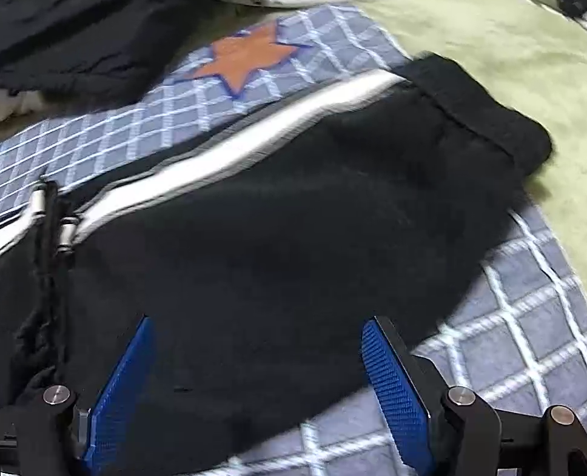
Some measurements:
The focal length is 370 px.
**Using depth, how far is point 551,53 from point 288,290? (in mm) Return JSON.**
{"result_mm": 493}

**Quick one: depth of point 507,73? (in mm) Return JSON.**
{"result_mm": 358}

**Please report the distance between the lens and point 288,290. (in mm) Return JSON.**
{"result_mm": 222}

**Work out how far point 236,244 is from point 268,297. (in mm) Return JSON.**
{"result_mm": 46}

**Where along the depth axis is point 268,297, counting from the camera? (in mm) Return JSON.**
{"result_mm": 223}

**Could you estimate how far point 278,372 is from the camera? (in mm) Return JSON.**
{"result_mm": 196}

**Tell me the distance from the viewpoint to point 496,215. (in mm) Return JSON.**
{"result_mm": 202}

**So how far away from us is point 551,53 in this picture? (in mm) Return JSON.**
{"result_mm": 384}

